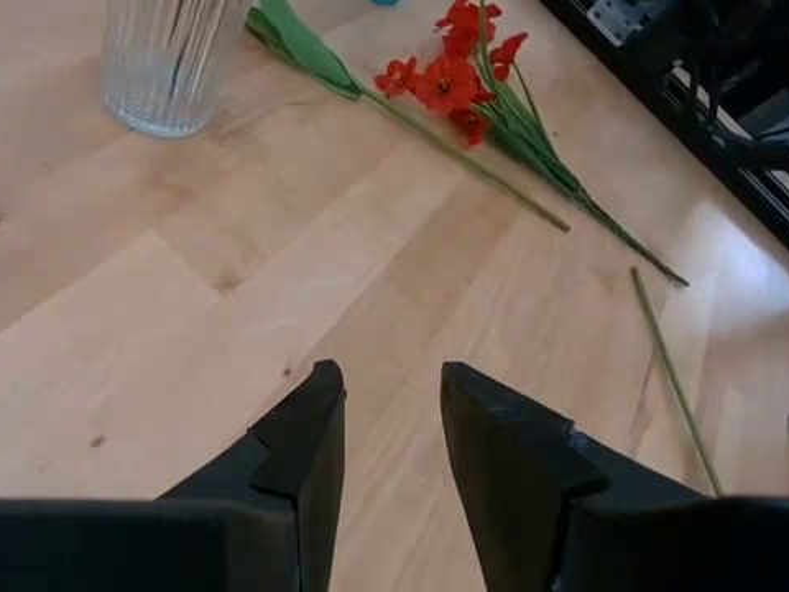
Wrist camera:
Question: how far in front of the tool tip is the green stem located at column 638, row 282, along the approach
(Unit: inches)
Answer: 11.8 in

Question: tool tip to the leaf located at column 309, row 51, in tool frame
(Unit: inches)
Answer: left 1.2 in; up 3.5 in; forward 10.7 in

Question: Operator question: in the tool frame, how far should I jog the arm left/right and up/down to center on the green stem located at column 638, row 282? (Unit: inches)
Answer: right 8.7 in; down 2.8 in

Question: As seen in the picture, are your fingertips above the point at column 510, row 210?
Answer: no

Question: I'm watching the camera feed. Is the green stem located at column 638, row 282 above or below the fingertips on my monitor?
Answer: above

